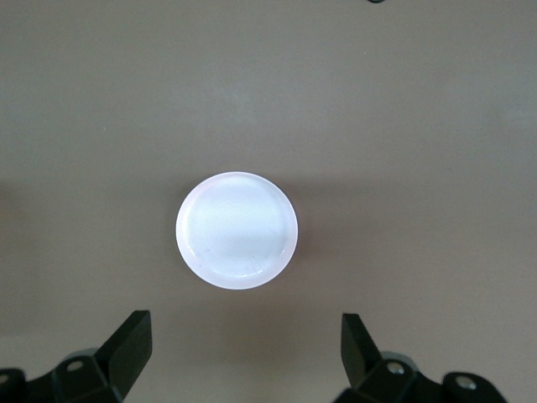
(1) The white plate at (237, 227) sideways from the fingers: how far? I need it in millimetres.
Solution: My estimate is 37 mm left.
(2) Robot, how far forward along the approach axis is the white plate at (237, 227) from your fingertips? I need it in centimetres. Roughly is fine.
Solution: Approximately 34 cm.
